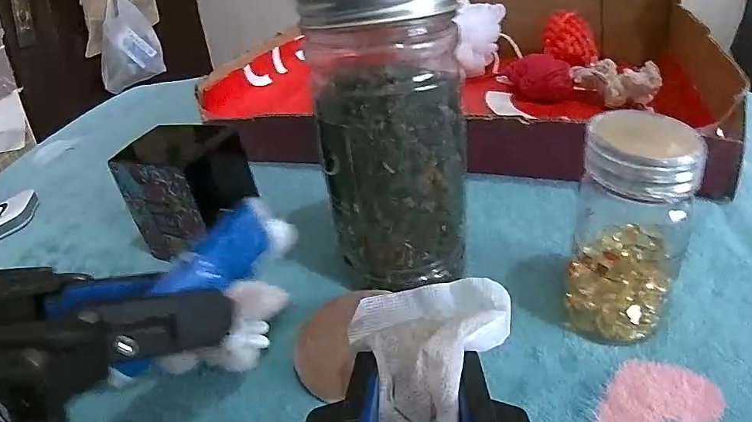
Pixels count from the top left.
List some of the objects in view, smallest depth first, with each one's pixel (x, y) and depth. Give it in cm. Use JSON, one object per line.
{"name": "glass jar", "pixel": [641, 179], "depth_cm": 13.0}
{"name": "blue tube", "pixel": [229, 253], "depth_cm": 14.4}
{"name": "brown round disc", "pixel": [323, 359], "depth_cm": 17.3}
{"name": "cardboard box", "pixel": [175, 182], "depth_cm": 19.7}
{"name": "red yarn ball", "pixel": [539, 78], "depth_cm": 34.4}
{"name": "red yarn ball", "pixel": [566, 36], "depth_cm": 37.5}

